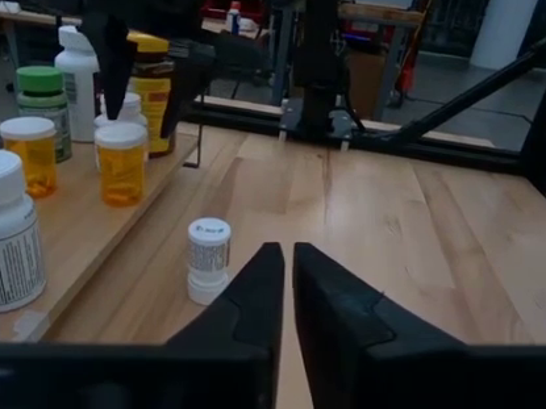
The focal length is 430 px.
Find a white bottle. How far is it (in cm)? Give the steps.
Location: (76, 63)
Opposite edges: (67, 27), (93, 137)
Span in pixels = sqrt((93 - 67)^2 + (137 - 27)^2) = 113 px
Physical span: about 12.7 cm
Depth = focal length * physical span / span in pixels = 430 * 12.7 / 113 = 48.3 cm
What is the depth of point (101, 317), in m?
0.336
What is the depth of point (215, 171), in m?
0.600
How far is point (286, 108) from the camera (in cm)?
79.0
